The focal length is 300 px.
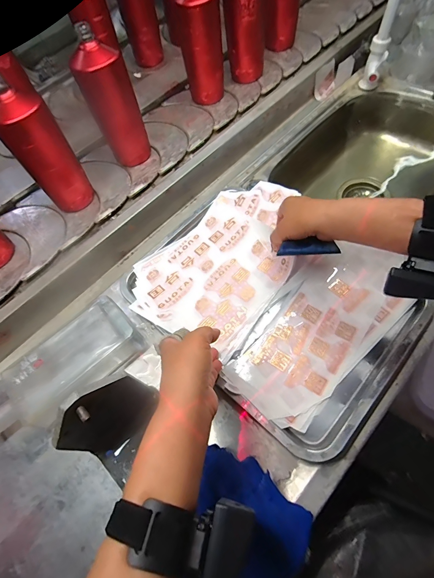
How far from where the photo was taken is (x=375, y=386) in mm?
358

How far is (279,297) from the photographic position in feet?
1.48

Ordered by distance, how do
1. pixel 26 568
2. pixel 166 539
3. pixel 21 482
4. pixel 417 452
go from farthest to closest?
1. pixel 417 452
2. pixel 21 482
3. pixel 26 568
4. pixel 166 539

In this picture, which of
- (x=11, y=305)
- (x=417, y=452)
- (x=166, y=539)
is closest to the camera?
(x=166, y=539)

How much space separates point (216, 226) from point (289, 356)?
25.7 centimetres

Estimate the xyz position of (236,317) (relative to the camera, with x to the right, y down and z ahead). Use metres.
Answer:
(0.028, 0.042, 0.443)

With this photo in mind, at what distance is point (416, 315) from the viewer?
0.40m

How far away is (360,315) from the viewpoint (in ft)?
1.37

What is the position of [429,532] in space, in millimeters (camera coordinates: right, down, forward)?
(248, 283, 353)

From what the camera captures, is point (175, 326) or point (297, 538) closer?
point (297, 538)

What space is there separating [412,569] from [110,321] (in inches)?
15.87

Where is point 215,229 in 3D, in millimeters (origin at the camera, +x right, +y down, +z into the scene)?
(-2, -103, 528)

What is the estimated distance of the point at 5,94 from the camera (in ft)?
1.37

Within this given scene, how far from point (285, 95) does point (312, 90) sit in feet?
0.36

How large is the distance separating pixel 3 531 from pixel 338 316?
0.50 m

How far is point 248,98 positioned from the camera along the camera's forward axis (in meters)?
0.67

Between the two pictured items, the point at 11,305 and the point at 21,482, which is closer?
the point at 21,482

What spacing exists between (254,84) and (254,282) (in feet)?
1.70

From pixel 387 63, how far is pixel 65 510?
3.421ft

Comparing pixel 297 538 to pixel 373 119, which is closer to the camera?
pixel 297 538

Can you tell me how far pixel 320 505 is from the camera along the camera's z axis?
0.32m

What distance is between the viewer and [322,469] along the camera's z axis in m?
0.34

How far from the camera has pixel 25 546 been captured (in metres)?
0.35
